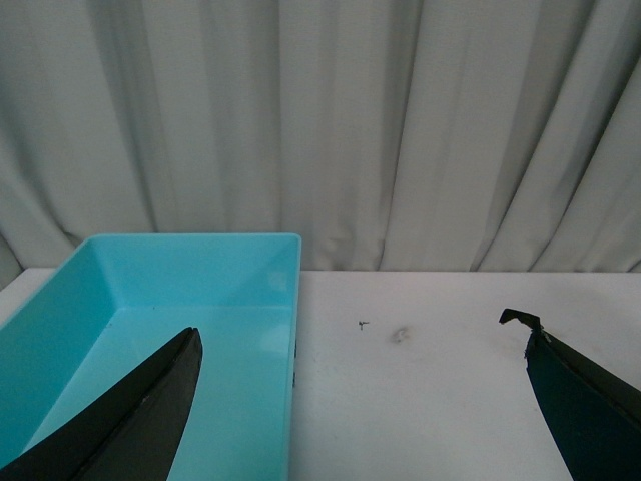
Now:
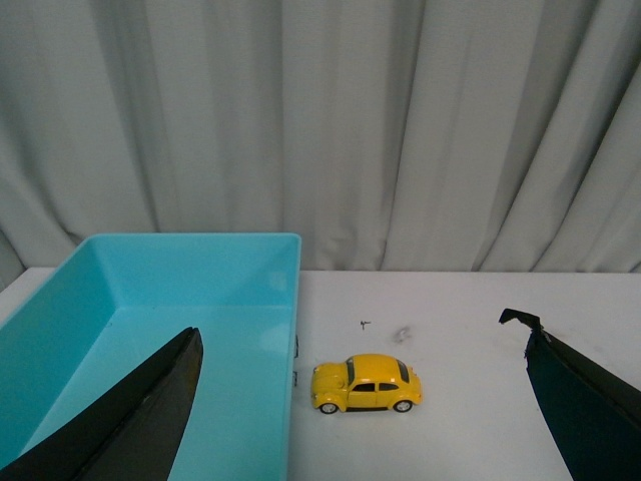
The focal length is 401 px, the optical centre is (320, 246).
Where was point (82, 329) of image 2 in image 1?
[81, 329]
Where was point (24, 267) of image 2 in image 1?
[22, 267]
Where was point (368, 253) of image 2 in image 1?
[366, 252]
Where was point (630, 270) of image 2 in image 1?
[628, 269]
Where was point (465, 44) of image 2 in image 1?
[463, 44]
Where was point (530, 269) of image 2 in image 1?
[528, 268]
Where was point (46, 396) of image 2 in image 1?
[46, 397]
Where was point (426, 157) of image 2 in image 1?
[424, 157]
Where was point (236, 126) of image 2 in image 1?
[235, 127]
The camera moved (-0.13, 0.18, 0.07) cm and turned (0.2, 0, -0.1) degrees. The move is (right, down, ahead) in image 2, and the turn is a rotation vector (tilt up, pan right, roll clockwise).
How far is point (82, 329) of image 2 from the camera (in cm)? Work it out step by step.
Match in image 1: (81, 329)
Lens distortion: small
Corrected for the turn = (81, 329) rotated by (-0.2, 0, 0.1) degrees = (81, 330)
Parallax in x = 81 − 82 = -1 px, too small to triangulate
Depth by eye ≈ 43.0 cm
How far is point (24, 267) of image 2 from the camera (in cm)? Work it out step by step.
Match in image 1: (22, 267)
Lens distortion: small
Corrected for the turn = (22, 267) rotated by (-0.2, 0, 0.1) degrees = (22, 268)
Parallax in x = 22 − 24 = -2 px, too small to triangulate
Depth by eye ≈ 58.1 cm
